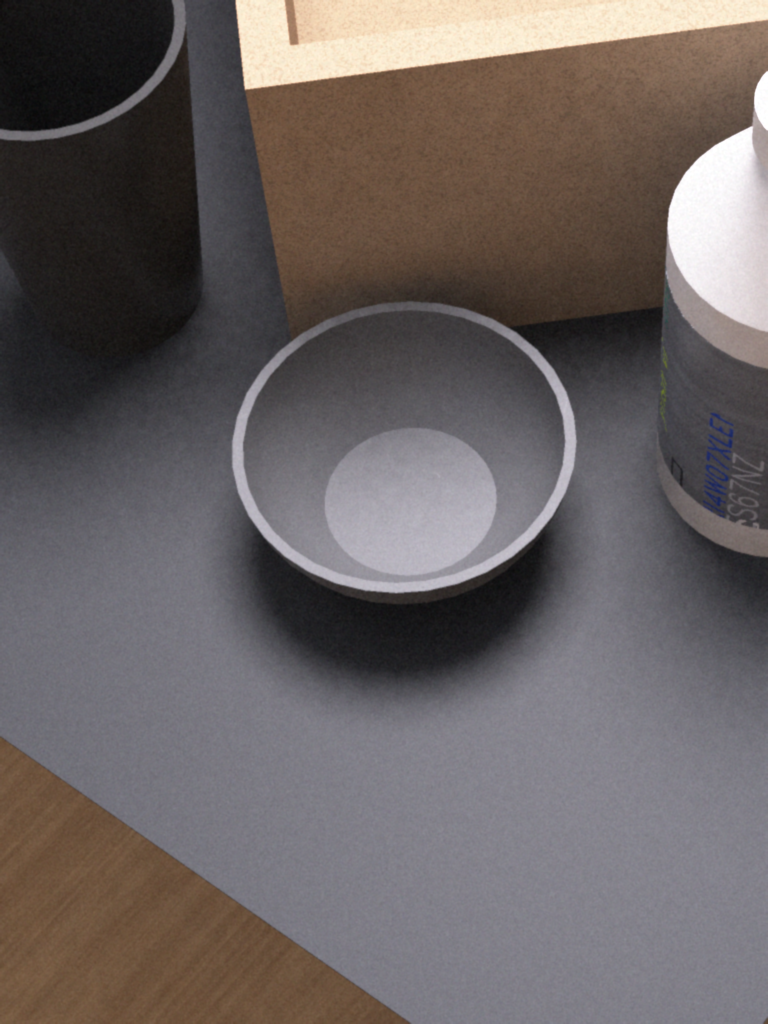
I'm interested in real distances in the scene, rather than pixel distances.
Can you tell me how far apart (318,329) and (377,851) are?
0.150m

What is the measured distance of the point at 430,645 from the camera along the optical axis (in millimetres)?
648

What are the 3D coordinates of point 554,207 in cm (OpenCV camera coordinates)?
(4.8, -8.6, 65.5)

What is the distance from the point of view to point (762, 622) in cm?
64.4

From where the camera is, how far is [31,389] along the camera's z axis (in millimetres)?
702

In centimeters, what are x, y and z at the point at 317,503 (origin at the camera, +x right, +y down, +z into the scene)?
(-1.9, -0.2, 66.8)

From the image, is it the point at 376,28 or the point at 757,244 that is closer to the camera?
the point at 757,244

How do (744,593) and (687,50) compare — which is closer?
(687,50)

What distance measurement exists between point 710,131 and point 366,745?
19.2cm

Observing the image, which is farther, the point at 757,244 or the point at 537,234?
the point at 537,234

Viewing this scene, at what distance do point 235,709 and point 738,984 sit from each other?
0.155 meters

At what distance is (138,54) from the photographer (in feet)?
2.188

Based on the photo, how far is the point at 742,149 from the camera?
0.562 meters

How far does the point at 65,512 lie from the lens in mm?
679

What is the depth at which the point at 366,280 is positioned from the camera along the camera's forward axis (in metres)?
0.674

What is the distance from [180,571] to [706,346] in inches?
6.75

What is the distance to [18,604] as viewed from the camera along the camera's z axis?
0.664 meters
